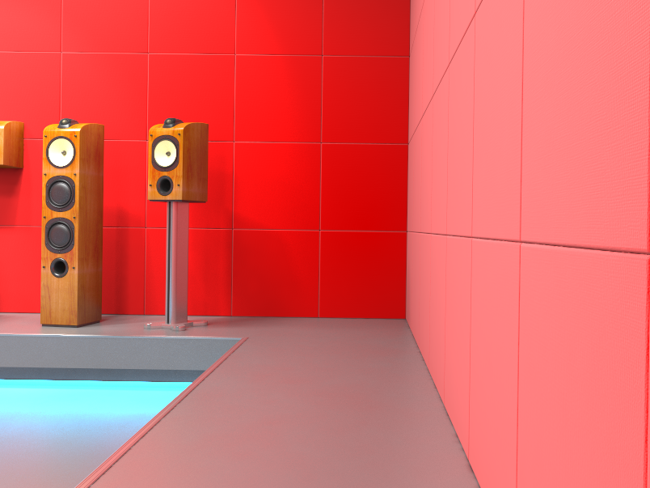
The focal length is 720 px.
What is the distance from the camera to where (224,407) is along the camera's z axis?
2077 millimetres

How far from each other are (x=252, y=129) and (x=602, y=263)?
355cm

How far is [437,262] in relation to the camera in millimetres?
2327

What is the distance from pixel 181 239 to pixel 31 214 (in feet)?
3.58

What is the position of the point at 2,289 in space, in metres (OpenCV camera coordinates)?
(-1.85, 0.26, 4.22)

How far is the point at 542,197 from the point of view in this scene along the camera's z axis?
3.11ft

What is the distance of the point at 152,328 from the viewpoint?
11.9 feet

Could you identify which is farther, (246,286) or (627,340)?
(246,286)

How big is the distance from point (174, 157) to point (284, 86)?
0.87m

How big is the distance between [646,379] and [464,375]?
110 centimetres

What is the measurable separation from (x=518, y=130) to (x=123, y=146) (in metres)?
3.41

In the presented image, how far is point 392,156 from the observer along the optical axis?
4072 mm

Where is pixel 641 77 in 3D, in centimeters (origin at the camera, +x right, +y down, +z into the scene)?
(27, -14, 61)

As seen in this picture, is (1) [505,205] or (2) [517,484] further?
(1) [505,205]

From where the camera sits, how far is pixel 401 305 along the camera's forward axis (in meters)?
4.09

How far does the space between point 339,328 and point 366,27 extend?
5.66 feet

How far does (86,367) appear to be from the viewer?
134 inches

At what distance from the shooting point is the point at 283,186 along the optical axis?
162 inches

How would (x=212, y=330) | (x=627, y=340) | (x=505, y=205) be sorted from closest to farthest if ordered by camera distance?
1. (x=627, y=340)
2. (x=505, y=205)
3. (x=212, y=330)

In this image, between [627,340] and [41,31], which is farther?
[41,31]

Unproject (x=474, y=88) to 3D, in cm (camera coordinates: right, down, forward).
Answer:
(33, -34, 156)

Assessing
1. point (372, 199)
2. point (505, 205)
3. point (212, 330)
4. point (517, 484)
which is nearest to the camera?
point (517, 484)

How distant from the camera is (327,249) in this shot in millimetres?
4105
